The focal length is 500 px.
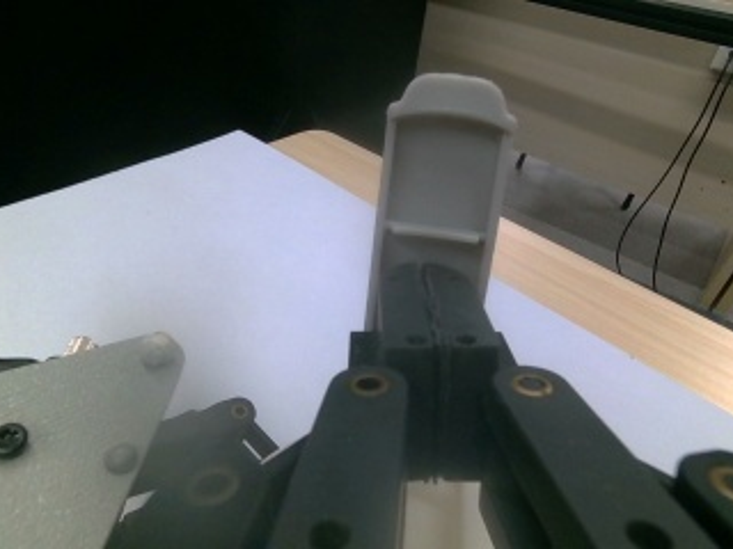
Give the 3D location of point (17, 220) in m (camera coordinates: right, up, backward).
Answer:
(-0.250, 0.039, -0.358)

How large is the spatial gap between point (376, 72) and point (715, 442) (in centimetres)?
111.2

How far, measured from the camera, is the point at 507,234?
418 millimetres

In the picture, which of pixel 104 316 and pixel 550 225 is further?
pixel 550 225

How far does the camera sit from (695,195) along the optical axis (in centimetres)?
122.2

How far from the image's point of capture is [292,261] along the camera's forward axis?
1.114 ft

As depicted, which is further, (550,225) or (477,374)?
(550,225)

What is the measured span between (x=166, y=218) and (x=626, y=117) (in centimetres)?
121.3

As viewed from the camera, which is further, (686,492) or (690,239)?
(690,239)

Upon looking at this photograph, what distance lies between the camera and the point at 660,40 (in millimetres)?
1099

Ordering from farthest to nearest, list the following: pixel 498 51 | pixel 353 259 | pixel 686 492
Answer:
pixel 498 51
pixel 353 259
pixel 686 492

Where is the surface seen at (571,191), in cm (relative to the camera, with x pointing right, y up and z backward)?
(74.6, 30.4, -179.6)

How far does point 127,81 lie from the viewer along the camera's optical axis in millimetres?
739

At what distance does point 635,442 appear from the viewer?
0.808 ft

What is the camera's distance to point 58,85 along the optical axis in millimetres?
671

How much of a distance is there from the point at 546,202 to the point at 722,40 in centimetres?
100.3

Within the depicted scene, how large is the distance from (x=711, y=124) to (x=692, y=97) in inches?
2.99

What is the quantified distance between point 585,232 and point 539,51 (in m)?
0.614

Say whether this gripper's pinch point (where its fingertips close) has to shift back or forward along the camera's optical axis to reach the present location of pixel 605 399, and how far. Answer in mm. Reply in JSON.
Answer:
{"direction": "forward", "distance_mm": 153}

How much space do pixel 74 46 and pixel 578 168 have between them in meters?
1.197

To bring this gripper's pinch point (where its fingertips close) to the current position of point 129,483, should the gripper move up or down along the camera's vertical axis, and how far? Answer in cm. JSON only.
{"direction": "down", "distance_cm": 1.7}

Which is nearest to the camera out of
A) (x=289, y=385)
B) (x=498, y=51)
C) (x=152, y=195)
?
(x=289, y=385)

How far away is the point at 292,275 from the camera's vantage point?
0.330 m

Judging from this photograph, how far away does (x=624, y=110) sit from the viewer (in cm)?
121.5

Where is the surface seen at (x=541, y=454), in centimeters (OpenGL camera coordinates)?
(1.9, -2.0, -5.4)

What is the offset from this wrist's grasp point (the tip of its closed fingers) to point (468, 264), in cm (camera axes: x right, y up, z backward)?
(1.9, 0.9, -3.5)

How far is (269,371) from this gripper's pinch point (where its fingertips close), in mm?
174
